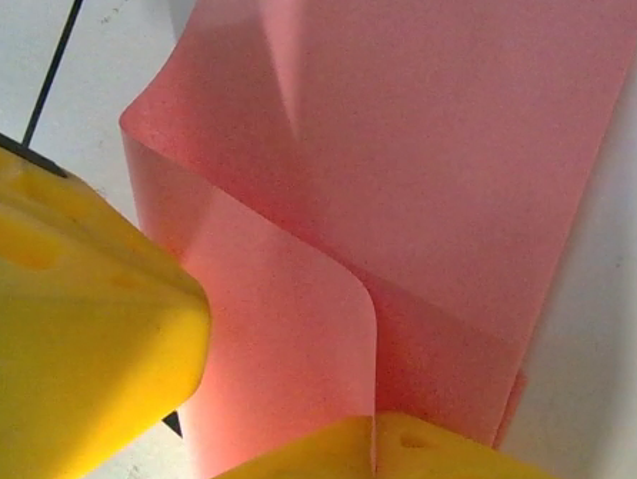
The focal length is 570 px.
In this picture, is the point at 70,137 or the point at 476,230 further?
the point at 70,137

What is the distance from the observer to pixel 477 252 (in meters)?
0.09

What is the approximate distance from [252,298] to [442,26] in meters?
0.06

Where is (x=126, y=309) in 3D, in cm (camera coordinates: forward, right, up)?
(7.0, -2.3, -0.8)

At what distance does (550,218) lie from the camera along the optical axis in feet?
0.28

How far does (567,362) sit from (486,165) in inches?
1.31

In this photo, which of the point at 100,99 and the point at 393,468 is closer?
the point at 393,468

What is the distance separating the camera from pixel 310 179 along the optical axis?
0.354 ft

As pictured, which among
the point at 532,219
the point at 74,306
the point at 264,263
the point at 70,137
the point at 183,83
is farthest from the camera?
the point at 70,137

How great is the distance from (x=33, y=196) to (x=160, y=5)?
0.07 m

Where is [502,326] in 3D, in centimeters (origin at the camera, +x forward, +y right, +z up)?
(8.6, 2.9, -1.4)

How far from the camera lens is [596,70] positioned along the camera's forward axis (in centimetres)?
8.3

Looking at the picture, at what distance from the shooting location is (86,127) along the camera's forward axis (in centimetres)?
14.9

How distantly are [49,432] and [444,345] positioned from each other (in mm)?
56

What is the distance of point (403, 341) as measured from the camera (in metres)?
0.09

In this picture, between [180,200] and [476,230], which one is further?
[180,200]

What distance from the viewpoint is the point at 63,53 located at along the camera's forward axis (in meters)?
0.16

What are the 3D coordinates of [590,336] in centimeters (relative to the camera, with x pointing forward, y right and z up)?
(8.0, 4.0, -1.4)

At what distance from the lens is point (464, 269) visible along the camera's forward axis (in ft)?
0.29

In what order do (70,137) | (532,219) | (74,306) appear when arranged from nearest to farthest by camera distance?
(74,306)
(532,219)
(70,137)

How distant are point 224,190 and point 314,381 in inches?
1.74

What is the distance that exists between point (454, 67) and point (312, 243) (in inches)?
1.59

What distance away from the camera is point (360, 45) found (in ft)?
0.35
